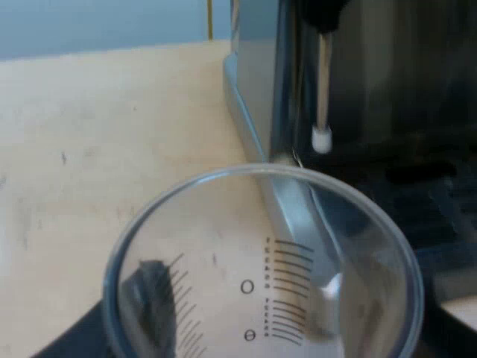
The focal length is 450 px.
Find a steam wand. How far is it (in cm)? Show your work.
Pixel: (323, 90)
Opposite edges: (321, 154), (322, 34)
Span in pixels = √((322 - 321)² + (154 - 34)²) = 120 px
Real span ≈ 8.1 cm
Distance = focal length · real span / span in pixels = 450 · 8.1 / 120 = 30.4 cm
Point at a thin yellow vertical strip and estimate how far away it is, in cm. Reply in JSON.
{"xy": [209, 19], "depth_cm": 99.9}
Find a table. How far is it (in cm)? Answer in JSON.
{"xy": [112, 134], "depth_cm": 45.3}
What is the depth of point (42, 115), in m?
0.474
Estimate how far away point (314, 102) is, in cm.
30.2
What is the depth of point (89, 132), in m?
0.455
